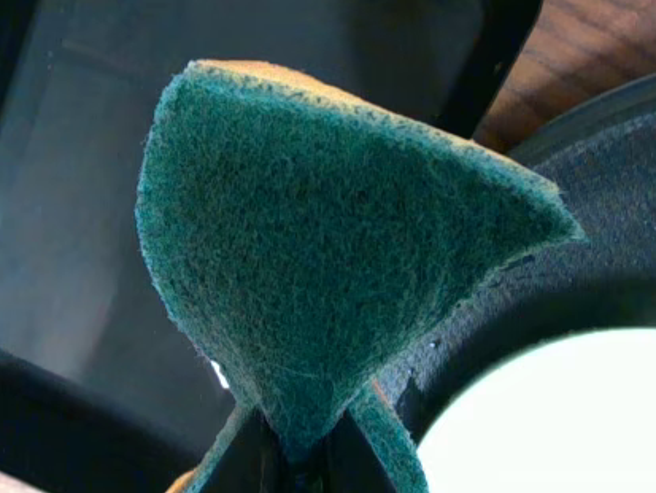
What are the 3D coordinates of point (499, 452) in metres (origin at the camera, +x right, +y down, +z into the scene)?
(0.080, 0.096, 0.245)

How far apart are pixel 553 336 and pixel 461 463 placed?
7.4cm

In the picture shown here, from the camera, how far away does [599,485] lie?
24.8 cm

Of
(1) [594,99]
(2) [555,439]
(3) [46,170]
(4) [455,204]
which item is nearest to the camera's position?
(4) [455,204]

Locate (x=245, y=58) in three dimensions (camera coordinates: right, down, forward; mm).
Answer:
(-35, -78, 213)

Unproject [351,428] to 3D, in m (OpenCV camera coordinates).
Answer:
(0.004, 0.028, 0.080)

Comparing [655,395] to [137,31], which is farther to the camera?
[655,395]

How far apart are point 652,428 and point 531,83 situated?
16.5 centimetres

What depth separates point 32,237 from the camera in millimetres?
230

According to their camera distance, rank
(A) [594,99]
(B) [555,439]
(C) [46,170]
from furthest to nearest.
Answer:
1. (B) [555,439]
2. (C) [46,170]
3. (A) [594,99]

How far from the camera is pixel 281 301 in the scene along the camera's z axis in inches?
3.06

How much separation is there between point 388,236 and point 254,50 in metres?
0.16

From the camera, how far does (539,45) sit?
8.33 inches

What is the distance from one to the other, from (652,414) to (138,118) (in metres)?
0.26

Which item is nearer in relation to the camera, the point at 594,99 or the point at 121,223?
the point at 594,99

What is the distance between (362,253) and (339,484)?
3.1 cm

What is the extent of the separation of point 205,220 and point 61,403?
8.57 inches

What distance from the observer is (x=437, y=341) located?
23.5 cm

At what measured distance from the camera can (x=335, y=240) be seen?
0.08m

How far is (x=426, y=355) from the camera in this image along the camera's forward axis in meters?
0.24

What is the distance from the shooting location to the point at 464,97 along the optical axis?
0.21 metres

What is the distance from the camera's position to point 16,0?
0.20 m

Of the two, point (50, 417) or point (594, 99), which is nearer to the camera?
point (594, 99)
